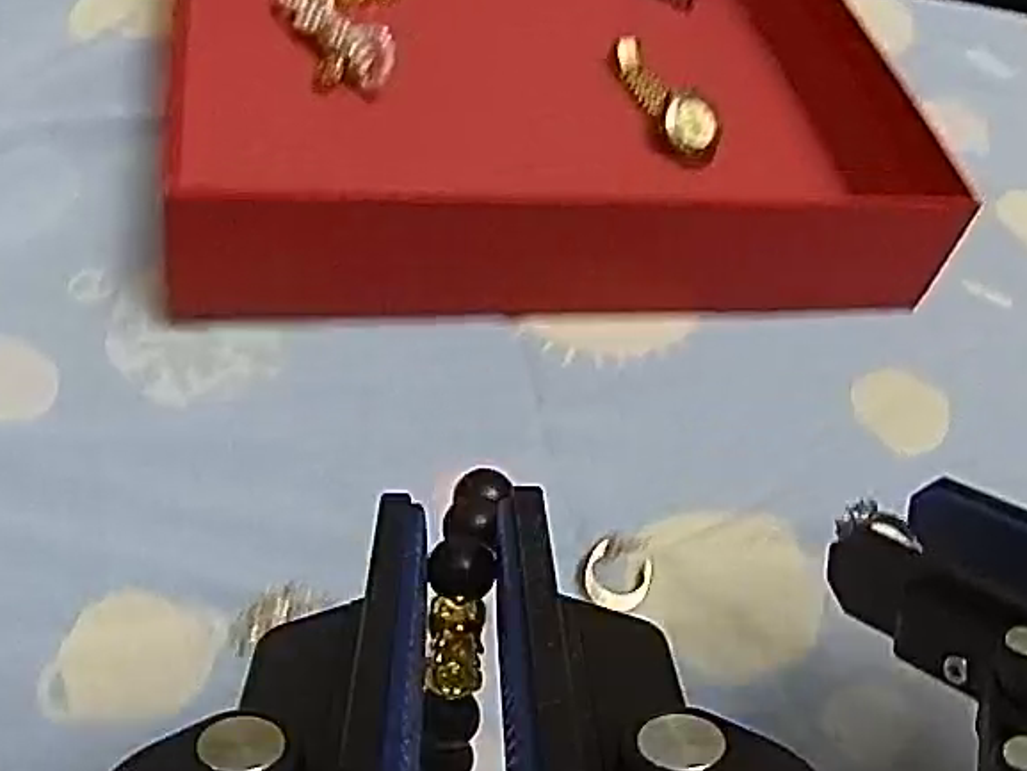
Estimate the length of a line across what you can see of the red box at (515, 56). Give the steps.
True size ≈ 24.9 cm
Edge pixels: (171, 56), (880, 56)
Apparent size = 880 - 171 = 709 px
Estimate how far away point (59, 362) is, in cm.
27.7
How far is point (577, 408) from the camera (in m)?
0.295
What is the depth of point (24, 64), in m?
0.355
